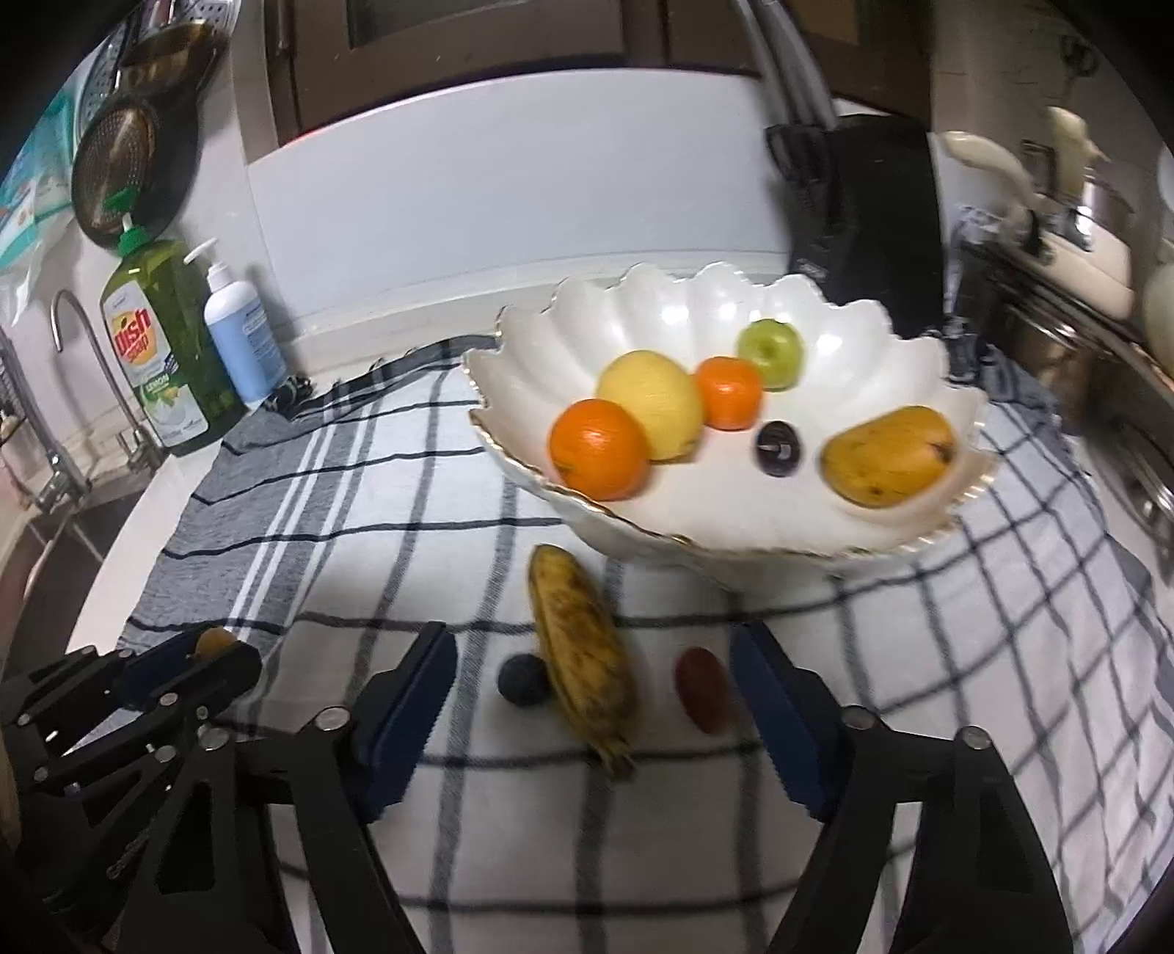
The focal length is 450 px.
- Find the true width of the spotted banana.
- Roughly 1.2 inches.
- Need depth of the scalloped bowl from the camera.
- Roughly 8.2 inches.
